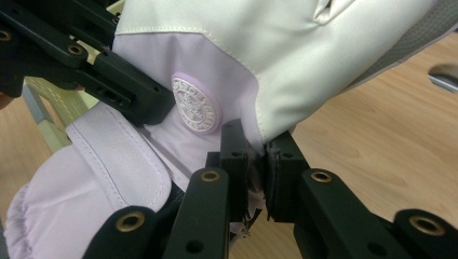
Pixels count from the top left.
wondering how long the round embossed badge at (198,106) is The physical length of the round embossed badge at (198,106) comes to roughly 2.9 centimetres.
